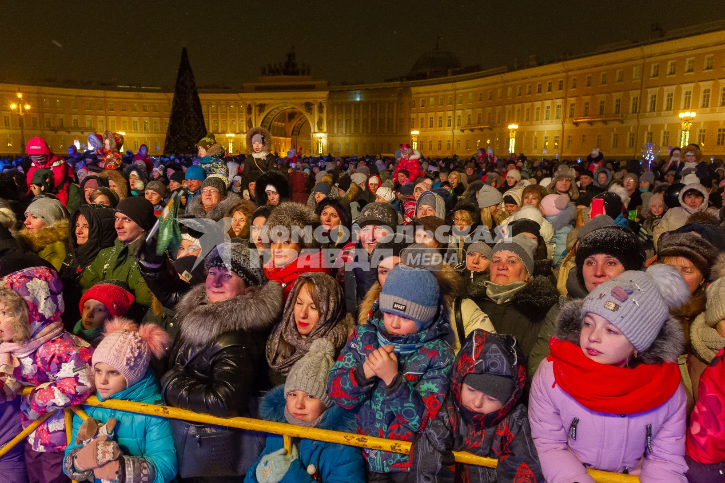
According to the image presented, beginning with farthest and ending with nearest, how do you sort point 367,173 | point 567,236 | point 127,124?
point 127,124 > point 367,173 > point 567,236

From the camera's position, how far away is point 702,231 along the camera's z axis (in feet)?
14.2

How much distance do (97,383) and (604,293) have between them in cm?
244

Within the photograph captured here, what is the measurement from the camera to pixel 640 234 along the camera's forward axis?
5.84 metres

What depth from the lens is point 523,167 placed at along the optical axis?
19.2m

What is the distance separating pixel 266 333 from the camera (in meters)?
2.95

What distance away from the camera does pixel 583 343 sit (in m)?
2.17

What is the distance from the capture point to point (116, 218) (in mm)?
4139

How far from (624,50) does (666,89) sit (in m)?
5.15

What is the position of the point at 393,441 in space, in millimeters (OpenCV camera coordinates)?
(135, 874, 2253)

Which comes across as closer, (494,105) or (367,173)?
(367,173)

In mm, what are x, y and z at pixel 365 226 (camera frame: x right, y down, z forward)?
(27, -136, 4612)

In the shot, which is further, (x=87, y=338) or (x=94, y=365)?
(x=87, y=338)

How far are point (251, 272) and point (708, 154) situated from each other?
46362 mm

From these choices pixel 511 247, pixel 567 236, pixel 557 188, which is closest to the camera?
pixel 511 247

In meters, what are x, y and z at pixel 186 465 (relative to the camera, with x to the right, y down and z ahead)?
(-0.92, 1.17, 2.64)

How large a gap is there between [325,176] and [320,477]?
8027 mm

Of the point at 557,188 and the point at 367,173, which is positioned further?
the point at 367,173

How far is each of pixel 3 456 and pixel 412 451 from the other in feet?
7.73

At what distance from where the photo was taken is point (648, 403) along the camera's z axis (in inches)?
80.7

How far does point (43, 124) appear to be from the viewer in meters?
67.2

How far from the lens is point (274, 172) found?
6416 mm

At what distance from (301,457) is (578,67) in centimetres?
5519
